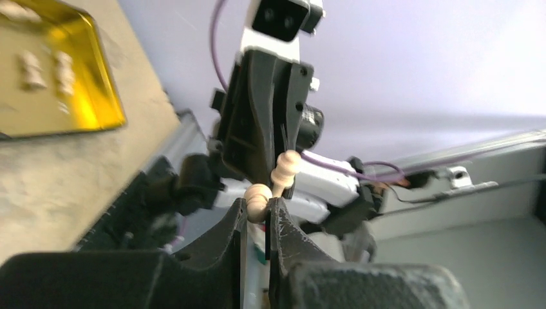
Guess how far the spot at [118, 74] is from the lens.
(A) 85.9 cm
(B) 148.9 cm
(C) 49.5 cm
C
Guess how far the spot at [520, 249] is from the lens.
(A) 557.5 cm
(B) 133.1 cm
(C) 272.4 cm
C
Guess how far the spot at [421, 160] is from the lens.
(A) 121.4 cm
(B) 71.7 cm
B
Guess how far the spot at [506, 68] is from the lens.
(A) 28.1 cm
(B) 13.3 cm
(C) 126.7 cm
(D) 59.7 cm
D
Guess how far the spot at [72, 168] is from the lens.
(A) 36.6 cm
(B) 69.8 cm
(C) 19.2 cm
A
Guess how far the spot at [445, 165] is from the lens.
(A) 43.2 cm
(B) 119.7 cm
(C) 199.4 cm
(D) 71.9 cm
D
